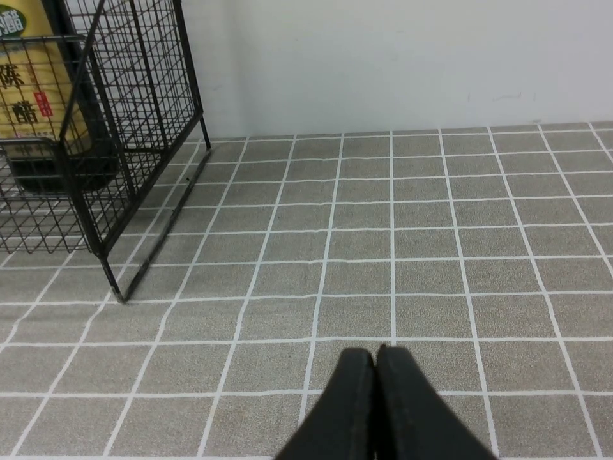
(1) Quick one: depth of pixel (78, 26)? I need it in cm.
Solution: about 53.9 centimetres
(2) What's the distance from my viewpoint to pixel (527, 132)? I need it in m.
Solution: about 0.536 metres
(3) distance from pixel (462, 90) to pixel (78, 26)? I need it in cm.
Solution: about 35.3 centimetres
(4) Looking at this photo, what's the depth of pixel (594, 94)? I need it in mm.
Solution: about 532 millimetres
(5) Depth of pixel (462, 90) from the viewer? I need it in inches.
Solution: about 21.4 inches
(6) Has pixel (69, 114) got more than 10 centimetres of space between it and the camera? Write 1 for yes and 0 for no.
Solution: 1
